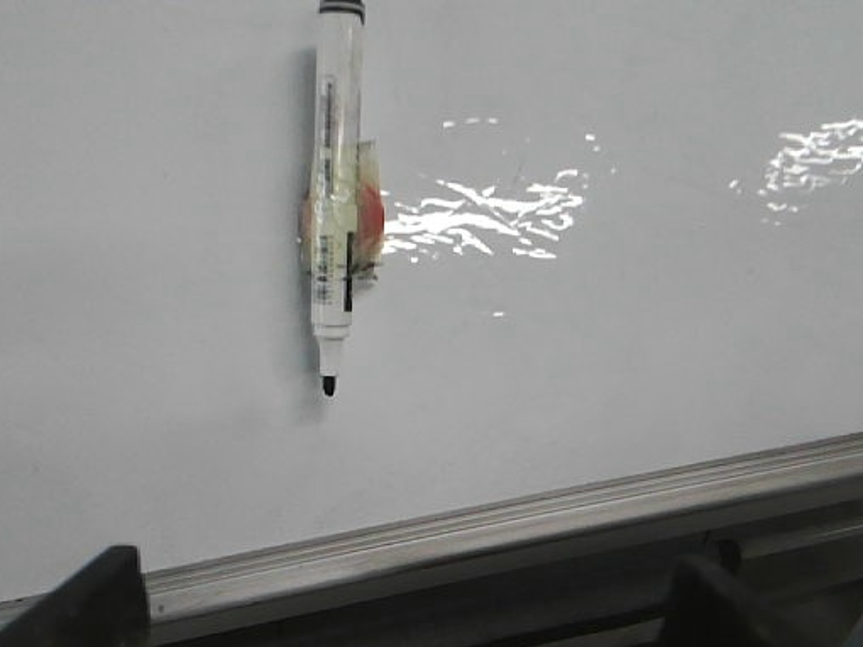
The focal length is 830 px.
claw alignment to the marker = 2.3 centimeters left and 3.5 centimeters up
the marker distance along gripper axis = 19.9 centimeters
